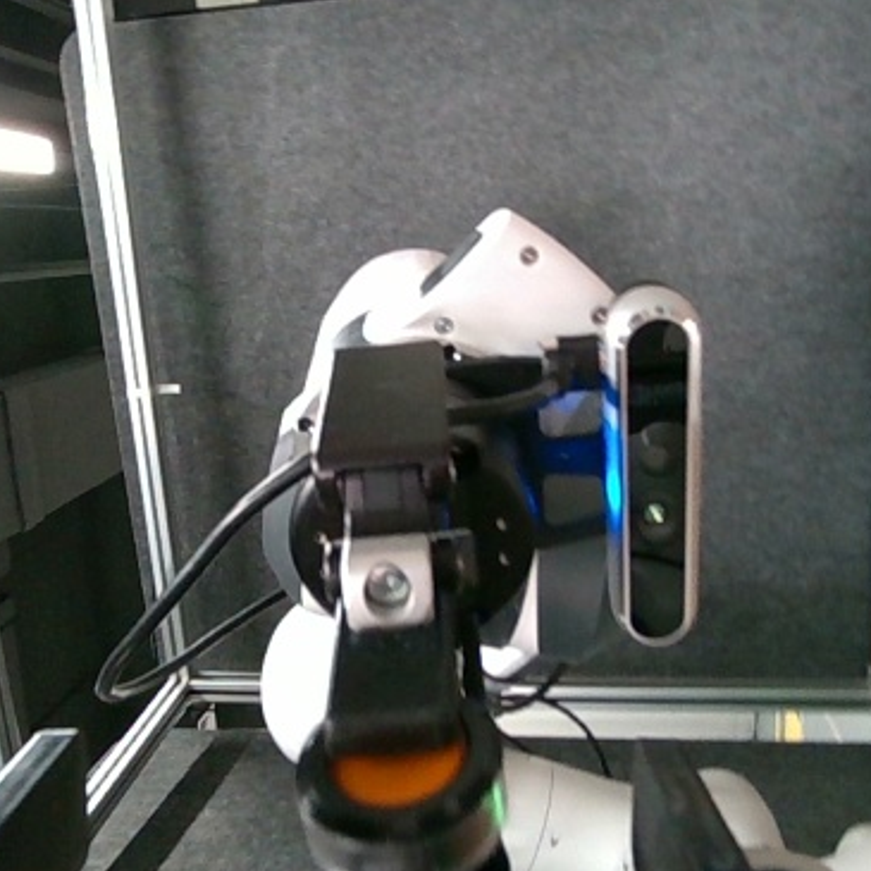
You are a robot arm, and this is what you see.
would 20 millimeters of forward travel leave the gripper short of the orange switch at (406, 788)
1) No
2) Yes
1) No
